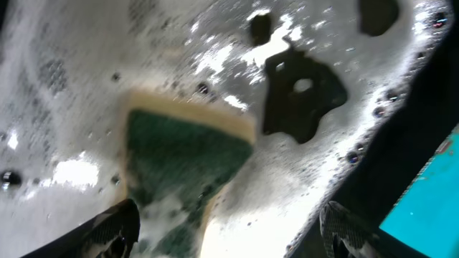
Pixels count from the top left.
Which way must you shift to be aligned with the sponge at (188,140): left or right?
left
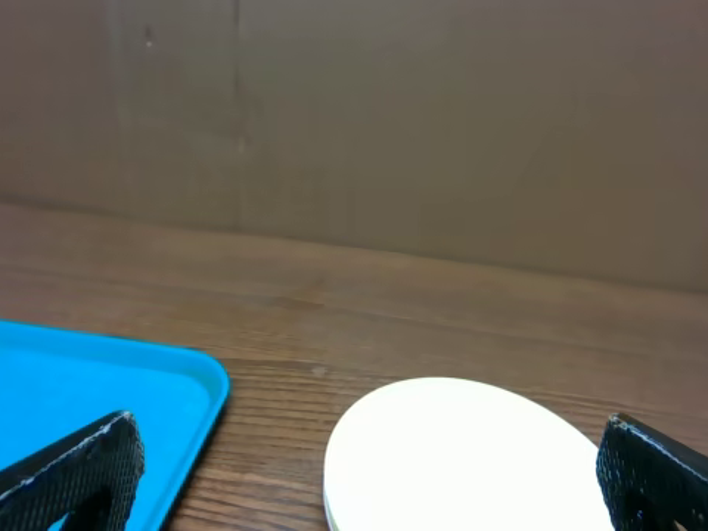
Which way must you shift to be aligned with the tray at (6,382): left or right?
left
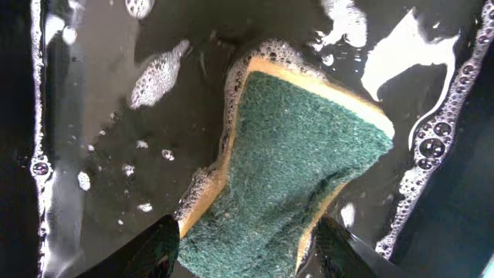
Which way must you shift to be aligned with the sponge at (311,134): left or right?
right
